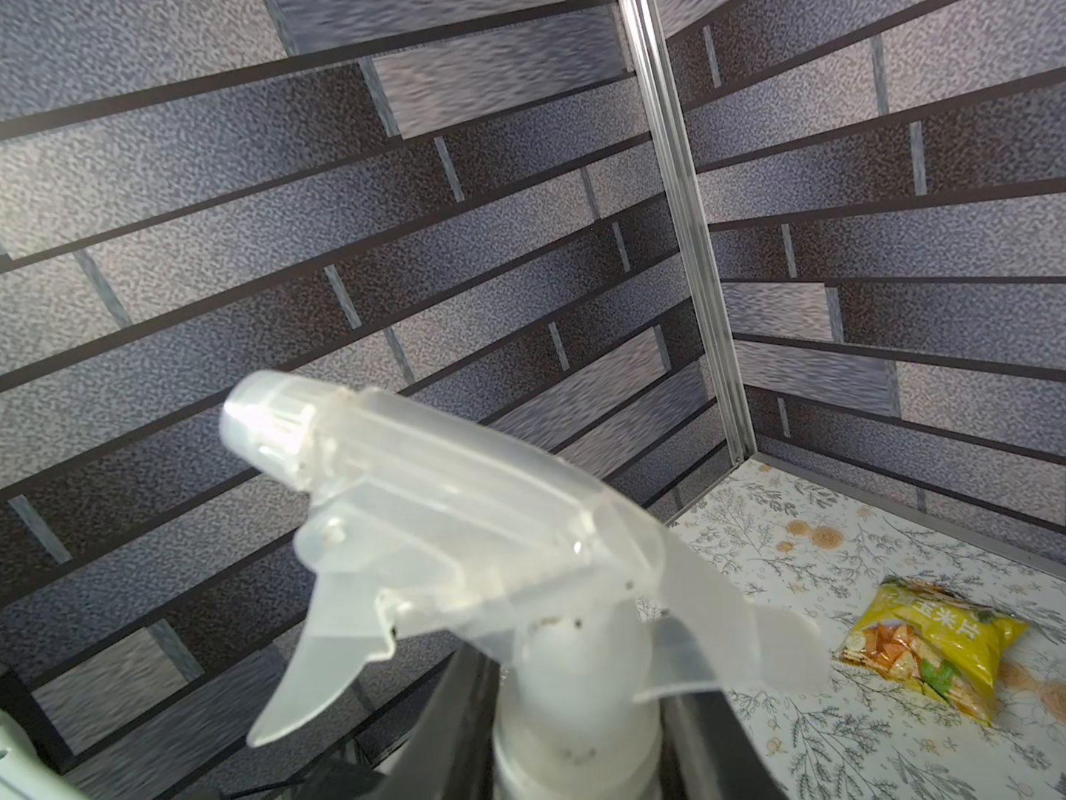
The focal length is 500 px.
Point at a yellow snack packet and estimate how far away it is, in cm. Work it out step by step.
Position in the image: (933, 641)
Edge pixels: (915, 689), (956, 595)
Size in pixels = √((956 − 915)² + (689 − 595)²) = 103 px
Actual size ≈ 9.9 cm
Distance from the camera = focal length × actual size ÷ size in pixels = 500 × 9.9 ÷ 103 = 48.1 cm
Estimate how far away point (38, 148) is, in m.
0.430
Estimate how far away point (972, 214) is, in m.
0.500
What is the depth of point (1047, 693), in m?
0.445
